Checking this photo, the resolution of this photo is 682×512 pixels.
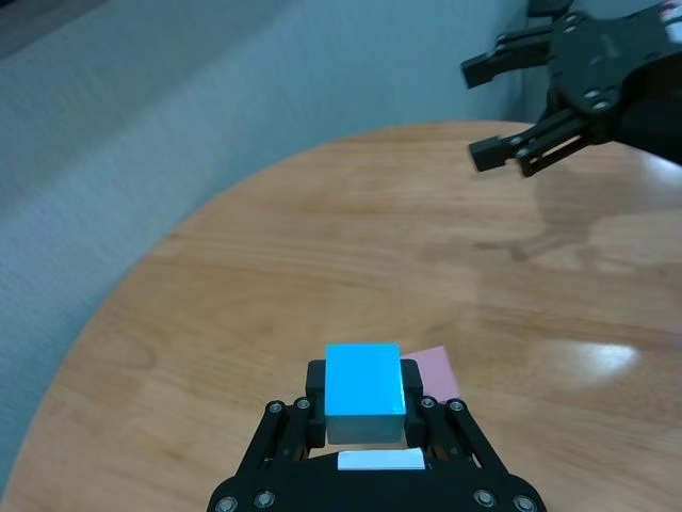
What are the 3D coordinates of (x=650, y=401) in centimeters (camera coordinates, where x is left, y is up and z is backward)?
(-18.0, -8.1, -23.7)

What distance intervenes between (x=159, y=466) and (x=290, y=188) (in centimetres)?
29.3

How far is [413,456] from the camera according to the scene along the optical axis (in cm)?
10.7

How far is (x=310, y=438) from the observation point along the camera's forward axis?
146 mm

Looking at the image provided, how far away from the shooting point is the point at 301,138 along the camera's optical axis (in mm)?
599

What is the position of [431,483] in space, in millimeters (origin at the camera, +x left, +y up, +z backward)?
(-22, -53, -98)

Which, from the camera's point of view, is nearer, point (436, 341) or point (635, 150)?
point (436, 341)

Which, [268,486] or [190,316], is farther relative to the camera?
[190,316]

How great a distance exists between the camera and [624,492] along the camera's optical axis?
215mm

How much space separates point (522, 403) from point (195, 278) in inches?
12.09

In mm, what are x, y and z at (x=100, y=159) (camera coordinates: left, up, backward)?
(225, 96, -397)

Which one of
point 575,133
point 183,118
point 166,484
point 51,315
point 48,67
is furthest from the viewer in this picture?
point 183,118

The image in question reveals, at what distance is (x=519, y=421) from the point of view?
0.250 meters

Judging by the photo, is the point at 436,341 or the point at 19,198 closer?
the point at 436,341

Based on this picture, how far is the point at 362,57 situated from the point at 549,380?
0.562 meters

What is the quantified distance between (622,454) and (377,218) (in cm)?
25.3

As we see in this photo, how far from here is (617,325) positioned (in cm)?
26.9

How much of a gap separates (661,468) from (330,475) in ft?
0.702

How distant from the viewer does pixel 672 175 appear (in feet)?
1.089

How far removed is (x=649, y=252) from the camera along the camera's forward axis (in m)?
0.296

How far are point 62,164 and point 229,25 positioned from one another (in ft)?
0.762

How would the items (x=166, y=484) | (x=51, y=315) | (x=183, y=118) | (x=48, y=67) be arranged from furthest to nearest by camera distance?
1. (x=183, y=118)
2. (x=51, y=315)
3. (x=48, y=67)
4. (x=166, y=484)

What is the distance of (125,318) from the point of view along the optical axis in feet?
1.329
